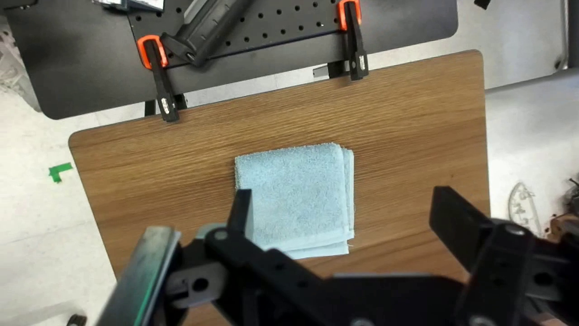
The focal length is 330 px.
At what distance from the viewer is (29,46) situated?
1.387 feet

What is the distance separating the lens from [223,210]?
1.666ft

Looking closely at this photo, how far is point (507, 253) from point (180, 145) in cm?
44.3

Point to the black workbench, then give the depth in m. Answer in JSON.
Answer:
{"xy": [271, 59], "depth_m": 0.466}

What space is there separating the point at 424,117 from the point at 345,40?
6.95 inches

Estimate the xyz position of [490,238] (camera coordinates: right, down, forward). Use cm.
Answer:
(6.5, 2.4, 10.8)

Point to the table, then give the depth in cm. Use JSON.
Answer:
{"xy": [407, 135], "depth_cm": 52.6}

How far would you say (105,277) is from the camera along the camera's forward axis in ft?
4.08

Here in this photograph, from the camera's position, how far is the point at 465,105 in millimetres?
528

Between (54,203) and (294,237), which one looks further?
(54,203)

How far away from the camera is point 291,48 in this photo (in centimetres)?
46.6

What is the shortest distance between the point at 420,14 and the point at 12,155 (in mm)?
1297

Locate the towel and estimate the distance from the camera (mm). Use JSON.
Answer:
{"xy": [298, 199], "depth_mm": 516}

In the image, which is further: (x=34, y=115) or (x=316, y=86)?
(x=34, y=115)

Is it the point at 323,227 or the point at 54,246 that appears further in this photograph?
the point at 54,246

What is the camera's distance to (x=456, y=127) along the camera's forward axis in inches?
21.08

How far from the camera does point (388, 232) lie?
56.1 centimetres

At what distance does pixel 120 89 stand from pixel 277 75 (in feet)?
0.72

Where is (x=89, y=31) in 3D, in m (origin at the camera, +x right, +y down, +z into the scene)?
(-0.259, -0.171, 0.428)

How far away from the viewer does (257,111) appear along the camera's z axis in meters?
0.48
